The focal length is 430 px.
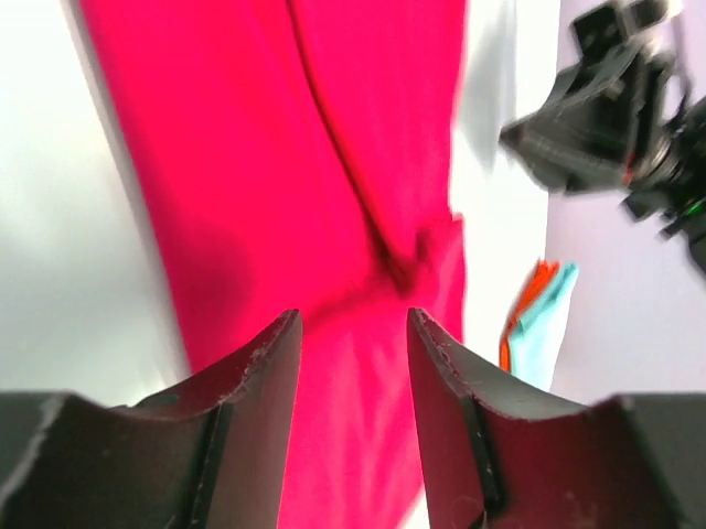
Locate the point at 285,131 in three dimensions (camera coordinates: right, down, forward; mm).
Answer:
(-26, -48, 158)

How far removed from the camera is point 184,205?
131 mm

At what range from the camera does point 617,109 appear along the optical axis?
0.281 meters

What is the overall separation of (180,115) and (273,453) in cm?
9.8

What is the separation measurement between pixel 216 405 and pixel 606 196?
26.76 inches

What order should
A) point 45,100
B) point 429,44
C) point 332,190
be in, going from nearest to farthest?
point 45,100 < point 332,190 < point 429,44

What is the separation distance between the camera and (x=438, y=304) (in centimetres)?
26.4

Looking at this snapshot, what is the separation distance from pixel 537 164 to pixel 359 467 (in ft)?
0.731

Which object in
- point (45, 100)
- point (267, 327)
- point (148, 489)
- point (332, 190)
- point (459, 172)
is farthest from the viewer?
point (459, 172)

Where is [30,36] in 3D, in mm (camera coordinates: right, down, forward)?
(-71, -49, 93)

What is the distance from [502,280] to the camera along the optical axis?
464 millimetres

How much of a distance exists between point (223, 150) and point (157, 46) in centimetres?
3.4

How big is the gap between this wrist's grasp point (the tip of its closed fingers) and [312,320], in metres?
0.038

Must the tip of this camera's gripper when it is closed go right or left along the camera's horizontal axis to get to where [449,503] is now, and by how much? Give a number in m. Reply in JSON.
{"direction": "right", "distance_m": 0.021}

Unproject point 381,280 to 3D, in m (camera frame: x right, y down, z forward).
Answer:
(0.013, 0.010, 0.224)

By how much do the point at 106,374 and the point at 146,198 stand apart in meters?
0.050

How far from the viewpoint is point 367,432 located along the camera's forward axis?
22.5cm

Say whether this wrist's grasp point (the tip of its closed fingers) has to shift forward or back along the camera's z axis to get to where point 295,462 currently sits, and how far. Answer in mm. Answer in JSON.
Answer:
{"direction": "forward", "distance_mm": 32}

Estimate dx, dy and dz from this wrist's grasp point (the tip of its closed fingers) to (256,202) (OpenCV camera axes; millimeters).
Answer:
(-34, -39, 4)

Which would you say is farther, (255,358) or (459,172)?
(459,172)

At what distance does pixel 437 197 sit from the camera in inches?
10.56

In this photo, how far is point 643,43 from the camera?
299 mm

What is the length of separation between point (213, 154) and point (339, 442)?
0.475ft

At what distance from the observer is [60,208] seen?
0.103 meters

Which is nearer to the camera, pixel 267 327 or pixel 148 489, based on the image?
pixel 148 489

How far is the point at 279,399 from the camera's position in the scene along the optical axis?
11.2cm

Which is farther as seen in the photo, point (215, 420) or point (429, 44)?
point (429, 44)
